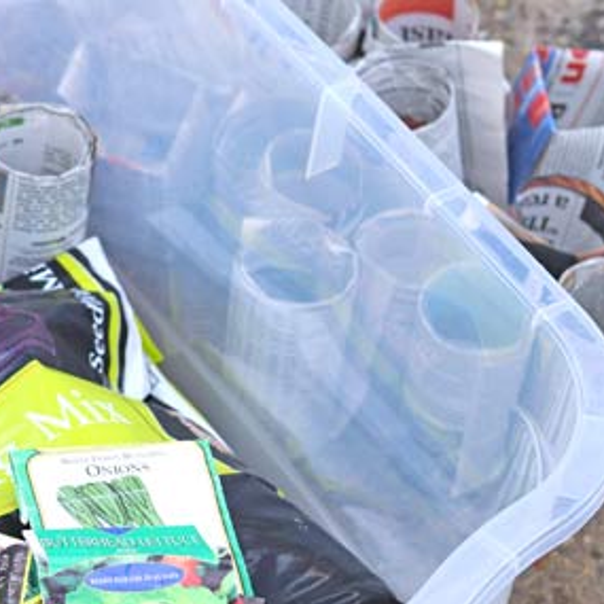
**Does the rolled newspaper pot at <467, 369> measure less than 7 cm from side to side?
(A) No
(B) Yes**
B

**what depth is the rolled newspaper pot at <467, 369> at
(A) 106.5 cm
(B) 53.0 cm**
A

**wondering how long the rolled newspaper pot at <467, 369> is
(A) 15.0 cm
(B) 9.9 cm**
B

